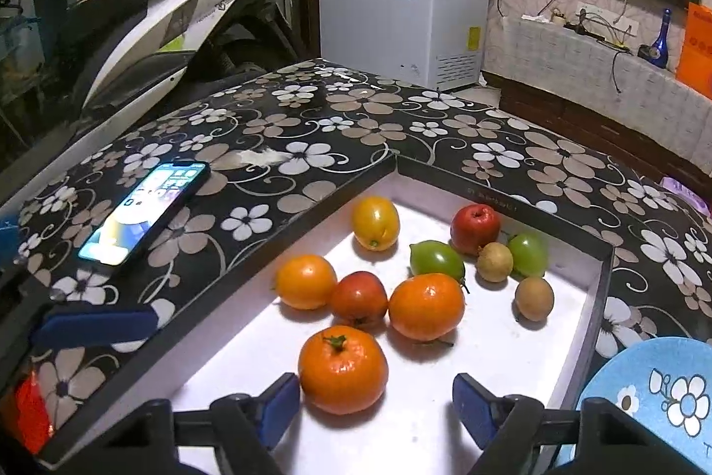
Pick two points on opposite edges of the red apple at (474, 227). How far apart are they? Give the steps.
Actual size ≈ 2.9 cm
Edges: (459, 210), (487, 243)
Apparent size = √((487 − 459)² + (243 − 210)²) = 43 px
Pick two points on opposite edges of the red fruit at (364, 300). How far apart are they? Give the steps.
Actual size ≈ 3.0 cm
Edges: (333, 290), (387, 308)
Apparent size = √((387 − 333)² + (308 − 290)²) = 57 px
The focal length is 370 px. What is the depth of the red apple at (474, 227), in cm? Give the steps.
Depth = focal length × actual size ÷ apparent size = 370 × 2.9 ÷ 43 = 25.0 cm
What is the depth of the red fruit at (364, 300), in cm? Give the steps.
Depth = focal length × actual size ÷ apparent size = 370 × 3.0 ÷ 57 = 19.5 cm
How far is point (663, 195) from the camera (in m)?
0.339
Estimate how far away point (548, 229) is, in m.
0.228
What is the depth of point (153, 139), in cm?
41.0
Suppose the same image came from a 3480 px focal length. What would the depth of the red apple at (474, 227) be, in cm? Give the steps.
Depth = focal length × actual size ÷ apparent size = 3480 × 2.9 ÷ 43 = 234.7 cm
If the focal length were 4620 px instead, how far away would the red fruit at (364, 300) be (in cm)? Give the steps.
Depth = focal length × actual size ÷ apparent size = 4620 × 3.0 ÷ 57 = 243.2 cm
